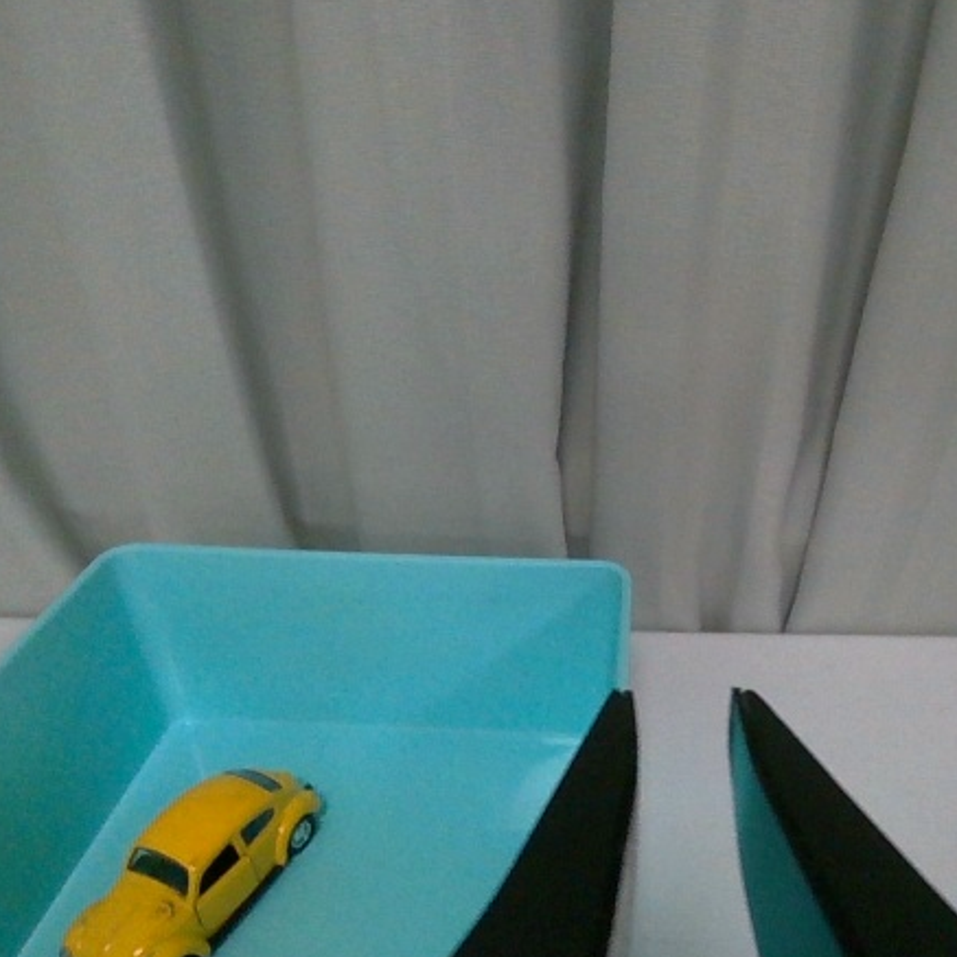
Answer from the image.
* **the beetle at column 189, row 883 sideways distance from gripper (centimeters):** 15.3 left
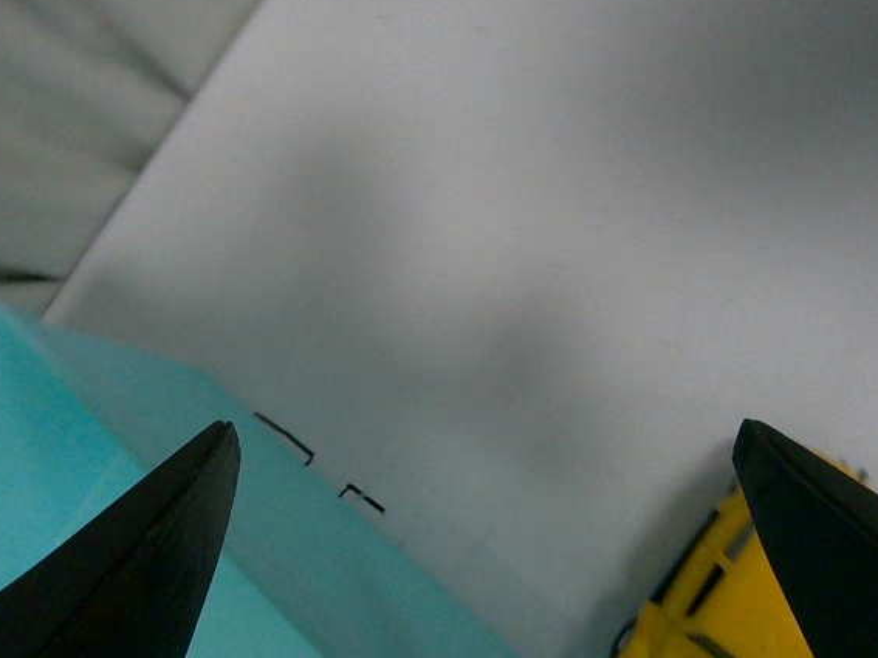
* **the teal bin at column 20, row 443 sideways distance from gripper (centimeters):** 15.8 left
